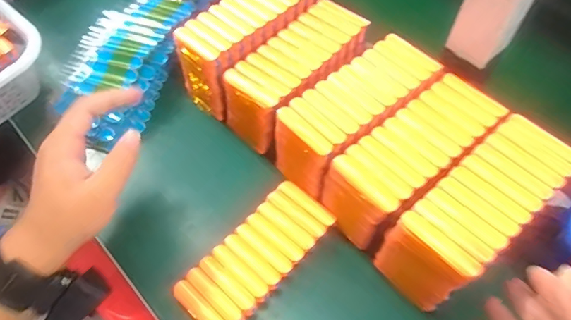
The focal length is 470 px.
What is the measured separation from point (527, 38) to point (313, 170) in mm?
584

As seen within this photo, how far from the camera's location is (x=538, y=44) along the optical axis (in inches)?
32.03

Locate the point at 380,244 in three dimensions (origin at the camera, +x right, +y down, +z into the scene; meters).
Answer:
(0.083, 0.075, 0.428)

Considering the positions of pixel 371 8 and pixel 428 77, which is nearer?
pixel 428 77

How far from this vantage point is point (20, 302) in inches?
14.47

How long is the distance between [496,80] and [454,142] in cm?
50.4

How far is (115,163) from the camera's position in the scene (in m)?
0.371

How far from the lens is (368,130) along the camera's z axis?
0.416 metres

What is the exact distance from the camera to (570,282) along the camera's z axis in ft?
0.950

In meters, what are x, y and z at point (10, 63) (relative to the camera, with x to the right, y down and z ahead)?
(-0.290, -0.102, 0.476)

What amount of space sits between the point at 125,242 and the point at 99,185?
0.457ft

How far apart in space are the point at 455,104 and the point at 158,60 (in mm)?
325

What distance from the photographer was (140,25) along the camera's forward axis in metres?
0.556

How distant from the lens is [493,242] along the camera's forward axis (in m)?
0.354

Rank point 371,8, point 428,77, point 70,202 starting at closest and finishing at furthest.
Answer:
point 70,202 < point 428,77 < point 371,8

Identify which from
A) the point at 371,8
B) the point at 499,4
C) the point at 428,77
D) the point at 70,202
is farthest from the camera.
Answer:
the point at 371,8

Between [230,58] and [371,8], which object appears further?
[371,8]

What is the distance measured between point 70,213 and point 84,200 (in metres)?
0.015

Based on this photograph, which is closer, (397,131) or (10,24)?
(397,131)

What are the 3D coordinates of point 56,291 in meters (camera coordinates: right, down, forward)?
(-0.192, 0.110, 0.384)

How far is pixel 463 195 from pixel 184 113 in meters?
0.317

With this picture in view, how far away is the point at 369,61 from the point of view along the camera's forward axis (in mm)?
459

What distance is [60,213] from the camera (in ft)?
1.184
